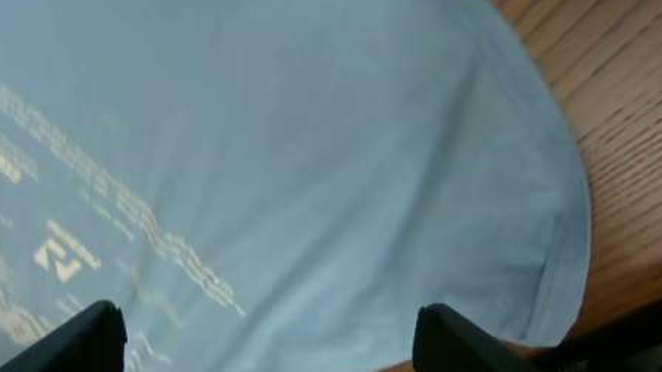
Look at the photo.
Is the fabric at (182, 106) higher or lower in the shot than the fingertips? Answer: higher
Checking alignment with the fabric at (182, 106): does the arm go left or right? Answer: left
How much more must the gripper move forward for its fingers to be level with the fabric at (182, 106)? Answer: 0.20 meters
